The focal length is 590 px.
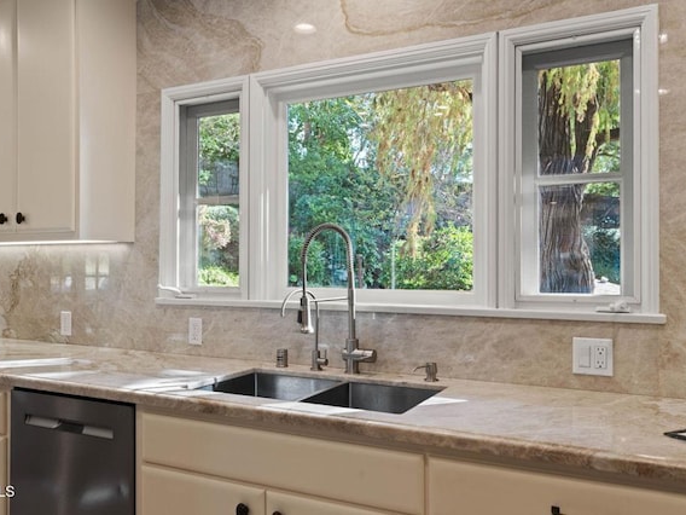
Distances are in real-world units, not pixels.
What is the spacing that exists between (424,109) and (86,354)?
5.67 ft

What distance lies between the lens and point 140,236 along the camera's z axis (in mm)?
2664

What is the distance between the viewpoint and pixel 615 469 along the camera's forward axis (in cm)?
118

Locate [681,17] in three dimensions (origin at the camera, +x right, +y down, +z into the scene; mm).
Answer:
(977, -691, 1699)

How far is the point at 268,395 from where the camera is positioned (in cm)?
216

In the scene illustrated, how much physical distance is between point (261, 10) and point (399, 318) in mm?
1351

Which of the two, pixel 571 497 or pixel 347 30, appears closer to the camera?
pixel 571 497

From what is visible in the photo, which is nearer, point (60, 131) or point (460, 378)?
point (460, 378)

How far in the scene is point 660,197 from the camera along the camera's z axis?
5.63 ft

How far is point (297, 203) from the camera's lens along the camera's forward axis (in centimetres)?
242

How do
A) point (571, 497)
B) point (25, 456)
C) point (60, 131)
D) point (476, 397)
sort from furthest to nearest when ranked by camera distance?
point (60, 131) > point (25, 456) > point (476, 397) > point (571, 497)

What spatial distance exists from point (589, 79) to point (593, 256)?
569 millimetres

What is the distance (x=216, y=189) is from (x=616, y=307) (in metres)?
1.66

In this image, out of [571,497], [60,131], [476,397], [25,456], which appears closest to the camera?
[571,497]

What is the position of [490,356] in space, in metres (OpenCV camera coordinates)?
(0.48, 0.32, 1.93)

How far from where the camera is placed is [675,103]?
1699 millimetres

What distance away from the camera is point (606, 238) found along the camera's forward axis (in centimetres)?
186

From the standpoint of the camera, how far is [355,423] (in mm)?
1446

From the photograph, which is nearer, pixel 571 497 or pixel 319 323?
pixel 571 497

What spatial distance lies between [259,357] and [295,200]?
25.6 inches

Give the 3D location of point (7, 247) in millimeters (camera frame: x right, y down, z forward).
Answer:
(-1744, -53, 3102)

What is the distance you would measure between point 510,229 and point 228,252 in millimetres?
1209

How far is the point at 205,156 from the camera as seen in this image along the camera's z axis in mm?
2625
